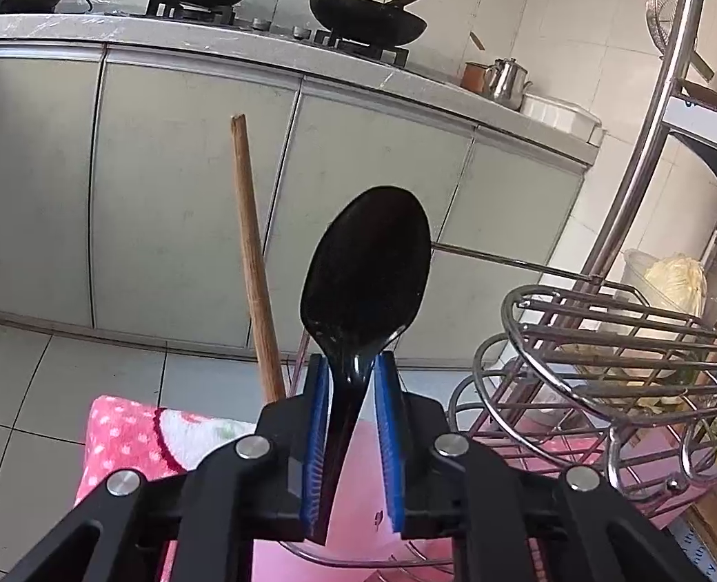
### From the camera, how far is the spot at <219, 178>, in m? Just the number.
0.797

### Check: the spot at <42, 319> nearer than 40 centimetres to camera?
no

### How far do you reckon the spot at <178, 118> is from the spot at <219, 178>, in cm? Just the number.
15.0

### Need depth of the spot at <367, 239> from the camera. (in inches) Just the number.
4.9

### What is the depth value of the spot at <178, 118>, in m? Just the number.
0.708

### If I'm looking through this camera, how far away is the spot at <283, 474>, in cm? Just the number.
7.7

